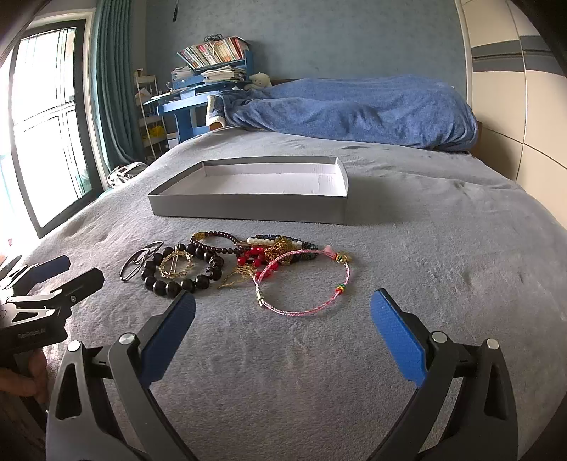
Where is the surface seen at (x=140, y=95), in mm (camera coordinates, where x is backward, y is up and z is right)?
(-1474, 1326, -1366)

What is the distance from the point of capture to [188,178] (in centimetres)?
39.7

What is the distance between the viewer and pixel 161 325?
7.4 cm

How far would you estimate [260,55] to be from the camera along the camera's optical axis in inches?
54.41

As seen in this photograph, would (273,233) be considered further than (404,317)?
Yes

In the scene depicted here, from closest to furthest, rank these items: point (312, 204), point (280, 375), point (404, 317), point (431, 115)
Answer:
1. point (404, 317)
2. point (280, 375)
3. point (312, 204)
4. point (431, 115)

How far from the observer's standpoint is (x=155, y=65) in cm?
148.6

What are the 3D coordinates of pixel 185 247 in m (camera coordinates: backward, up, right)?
(-0.226, -0.017, -0.106)

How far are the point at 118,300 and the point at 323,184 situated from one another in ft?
1.112

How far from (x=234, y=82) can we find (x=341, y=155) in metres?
1.083

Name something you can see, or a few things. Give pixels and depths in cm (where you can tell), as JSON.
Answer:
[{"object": "grey box", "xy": [247, 209], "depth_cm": 26.9}, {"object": "grey bed", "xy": [442, 255], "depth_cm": 19.4}, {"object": "pink cord bracelet", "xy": [304, 283]}]

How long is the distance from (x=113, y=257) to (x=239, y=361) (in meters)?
0.224

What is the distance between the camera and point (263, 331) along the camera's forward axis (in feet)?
0.471

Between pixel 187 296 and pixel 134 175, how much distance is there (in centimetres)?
167.1

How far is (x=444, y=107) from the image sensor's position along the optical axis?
0.647 meters

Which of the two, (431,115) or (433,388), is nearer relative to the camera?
(433,388)

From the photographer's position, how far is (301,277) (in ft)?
0.620

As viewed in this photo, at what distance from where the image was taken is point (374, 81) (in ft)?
3.109
